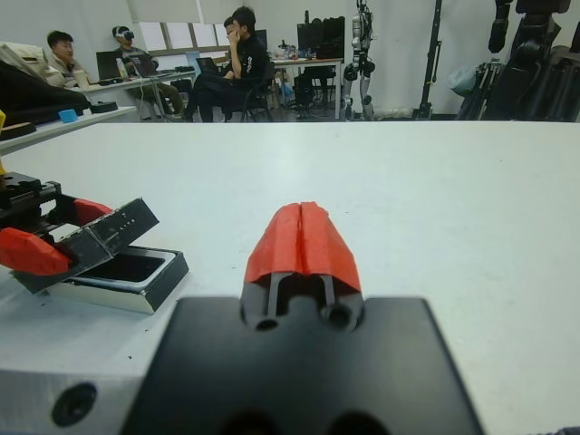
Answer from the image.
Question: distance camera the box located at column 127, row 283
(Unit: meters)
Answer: 0.195 m

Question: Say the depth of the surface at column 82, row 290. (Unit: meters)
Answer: 0.204 m

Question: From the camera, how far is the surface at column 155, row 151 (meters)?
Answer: 0.582 m

